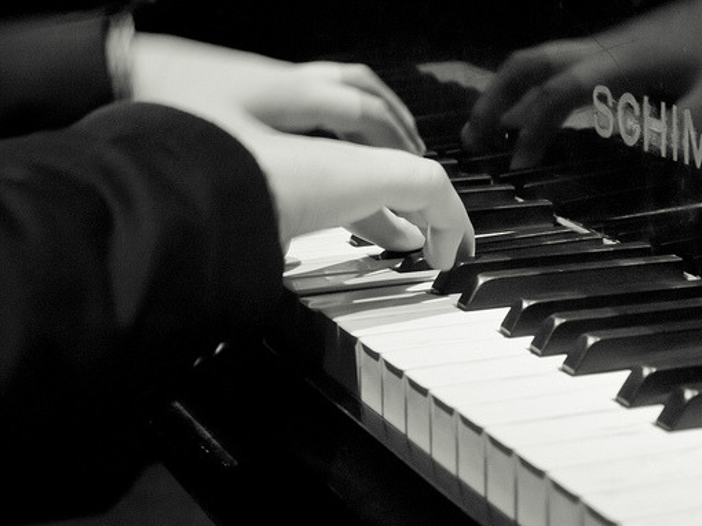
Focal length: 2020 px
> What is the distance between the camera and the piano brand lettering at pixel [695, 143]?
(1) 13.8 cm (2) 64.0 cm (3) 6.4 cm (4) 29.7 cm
2
